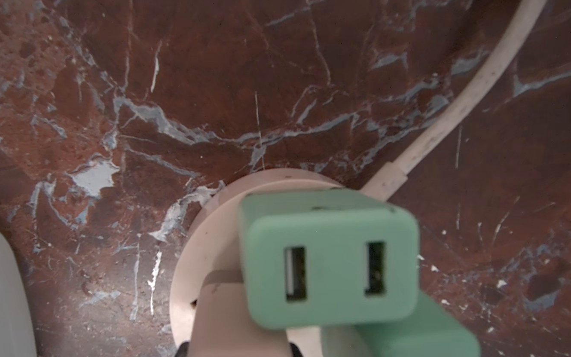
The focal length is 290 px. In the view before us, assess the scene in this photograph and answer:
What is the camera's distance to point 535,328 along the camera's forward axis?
7.01 inches

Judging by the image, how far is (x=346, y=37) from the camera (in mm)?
136

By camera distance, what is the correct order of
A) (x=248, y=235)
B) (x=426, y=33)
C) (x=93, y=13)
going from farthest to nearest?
1. (x=426, y=33)
2. (x=93, y=13)
3. (x=248, y=235)

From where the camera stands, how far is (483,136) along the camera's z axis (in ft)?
0.51

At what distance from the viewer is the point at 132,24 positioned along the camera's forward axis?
11.7 cm

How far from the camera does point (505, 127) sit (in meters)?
0.16

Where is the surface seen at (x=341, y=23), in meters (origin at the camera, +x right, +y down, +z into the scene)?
(0.023, -0.063, 0.135)

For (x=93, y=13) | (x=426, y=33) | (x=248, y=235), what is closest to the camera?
(x=248, y=235)

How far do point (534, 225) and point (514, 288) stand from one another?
3.2 centimetres

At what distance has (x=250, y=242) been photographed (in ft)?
0.21

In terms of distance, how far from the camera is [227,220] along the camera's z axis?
10.8cm

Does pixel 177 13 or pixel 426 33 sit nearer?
pixel 177 13

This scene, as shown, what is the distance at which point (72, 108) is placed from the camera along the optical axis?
116mm

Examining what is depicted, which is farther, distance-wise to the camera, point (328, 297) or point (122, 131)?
point (122, 131)

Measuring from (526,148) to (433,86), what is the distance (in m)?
0.05

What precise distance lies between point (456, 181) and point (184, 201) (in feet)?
0.43

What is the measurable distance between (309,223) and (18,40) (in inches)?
5.57

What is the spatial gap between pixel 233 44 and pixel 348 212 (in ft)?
0.30

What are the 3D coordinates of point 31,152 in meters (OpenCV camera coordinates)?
(-0.116, -0.011, 0.115)

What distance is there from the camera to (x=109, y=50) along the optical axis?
0.12m

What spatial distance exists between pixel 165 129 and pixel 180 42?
0.04m

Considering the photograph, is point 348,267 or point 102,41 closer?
point 348,267

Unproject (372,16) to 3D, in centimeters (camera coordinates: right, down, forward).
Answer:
(3.6, -6.5, 13.7)
